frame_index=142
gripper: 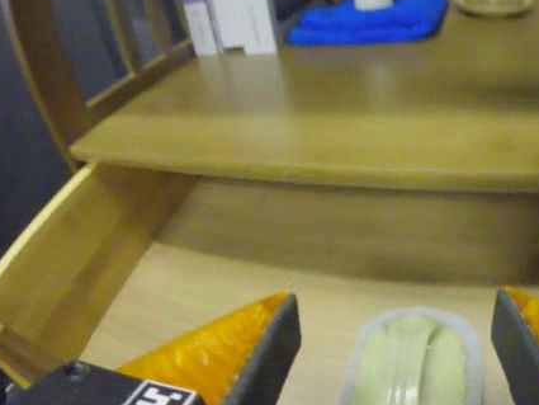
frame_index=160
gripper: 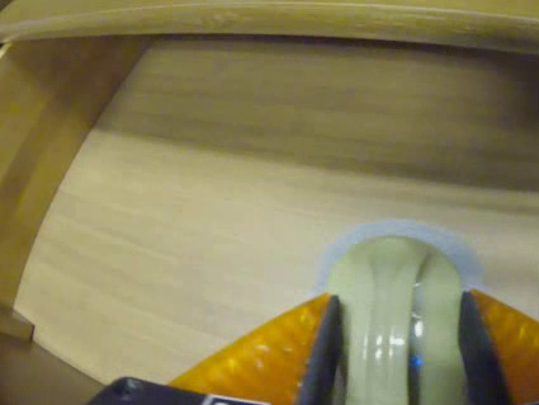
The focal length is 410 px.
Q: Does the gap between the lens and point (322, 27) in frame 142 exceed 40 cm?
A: No.
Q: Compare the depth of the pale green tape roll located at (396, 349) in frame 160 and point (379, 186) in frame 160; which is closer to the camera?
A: The nearer to the camera, of the pale green tape roll located at (396, 349) in frame 160 and point (379, 186) in frame 160, is the pale green tape roll located at (396, 349) in frame 160.
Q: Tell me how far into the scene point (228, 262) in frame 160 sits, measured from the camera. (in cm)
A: The camera is separated from point (228, 262) in frame 160 by 20.9 cm.
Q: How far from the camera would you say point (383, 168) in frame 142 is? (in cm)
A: The estimated depth of point (383, 168) in frame 142 from the camera is 18.3 cm.
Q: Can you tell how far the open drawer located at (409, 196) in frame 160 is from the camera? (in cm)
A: In camera coordinates, the open drawer located at (409, 196) in frame 160 has a depth of 19.4 cm.
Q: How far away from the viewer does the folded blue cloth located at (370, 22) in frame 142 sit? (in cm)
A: In camera coordinates, the folded blue cloth located at (370, 22) in frame 142 has a depth of 32.6 cm.
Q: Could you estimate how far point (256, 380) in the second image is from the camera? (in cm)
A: Relative to the camera, point (256, 380) in the second image sits at a depth of 9.4 cm.
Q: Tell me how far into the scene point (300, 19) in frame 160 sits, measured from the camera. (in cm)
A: Relative to the camera, point (300, 19) in frame 160 sits at a depth of 10.3 cm.
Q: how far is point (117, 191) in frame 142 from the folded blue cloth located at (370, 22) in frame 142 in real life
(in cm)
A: The vector from the folded blue cloth located at (370, 22) in frame 142 to point (117, 191) in frame 142 has a length of 28.1 cm.
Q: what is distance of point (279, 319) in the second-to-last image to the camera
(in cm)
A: The estimated depth of point (279, 319) in the second-to-last image from the camera is 13.6 cm.
